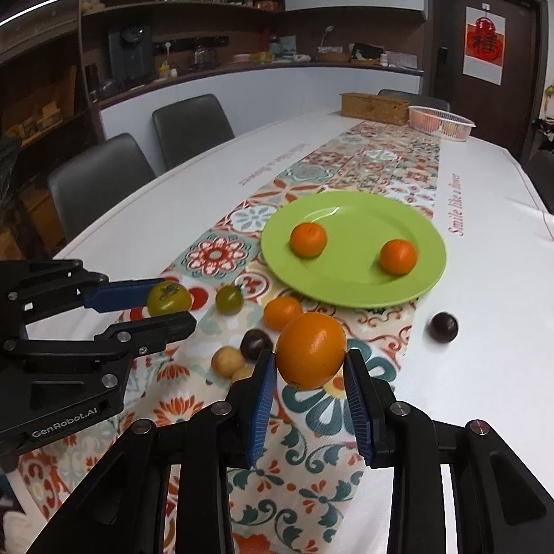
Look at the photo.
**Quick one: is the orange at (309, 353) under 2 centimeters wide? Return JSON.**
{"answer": false}

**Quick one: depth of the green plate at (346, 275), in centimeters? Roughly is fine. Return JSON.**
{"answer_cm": 29}

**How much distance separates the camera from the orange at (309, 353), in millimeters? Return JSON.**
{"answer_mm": 112}

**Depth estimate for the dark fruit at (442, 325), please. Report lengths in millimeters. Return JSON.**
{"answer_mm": 225}

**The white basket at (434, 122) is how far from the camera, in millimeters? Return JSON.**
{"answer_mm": 747}

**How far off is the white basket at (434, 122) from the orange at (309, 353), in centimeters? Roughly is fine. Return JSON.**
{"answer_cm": 96}

